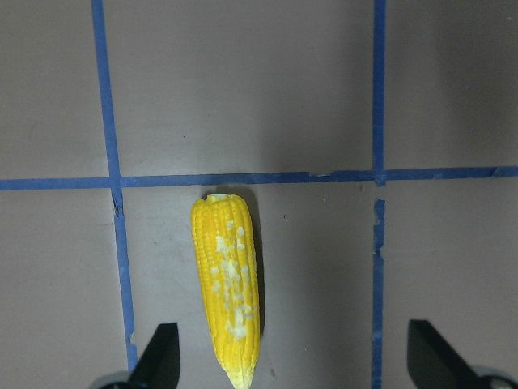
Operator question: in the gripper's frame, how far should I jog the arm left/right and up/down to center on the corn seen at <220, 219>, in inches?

1.8 inches to the left, 0.9 inches up.

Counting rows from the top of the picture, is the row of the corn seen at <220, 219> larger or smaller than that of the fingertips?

Smaller.

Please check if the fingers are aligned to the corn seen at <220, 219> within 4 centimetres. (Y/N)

N.

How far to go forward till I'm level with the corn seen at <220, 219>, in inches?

5.6 inches.

